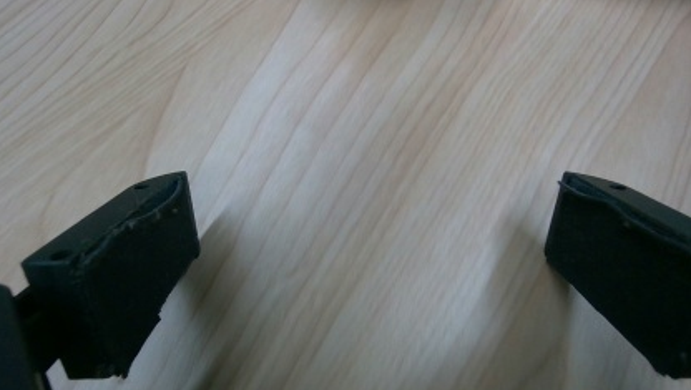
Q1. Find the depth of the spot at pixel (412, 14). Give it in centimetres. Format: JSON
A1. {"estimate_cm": 12.8}

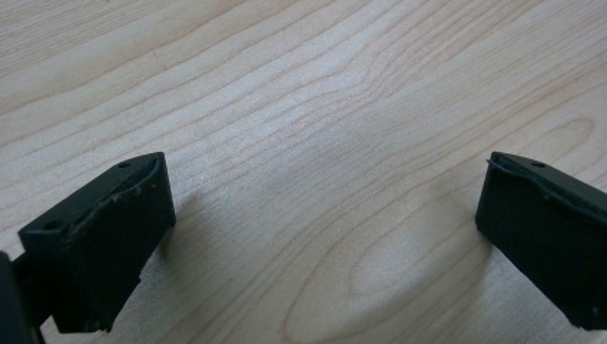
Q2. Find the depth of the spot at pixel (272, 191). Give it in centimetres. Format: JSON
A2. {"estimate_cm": 9.8}

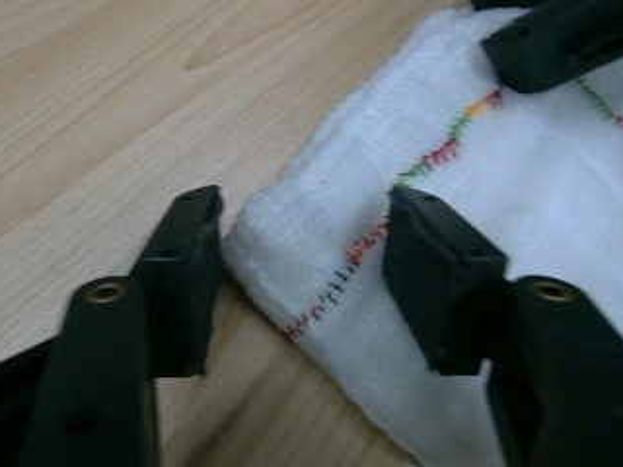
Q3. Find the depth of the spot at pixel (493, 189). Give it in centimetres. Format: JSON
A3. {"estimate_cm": 10.8}

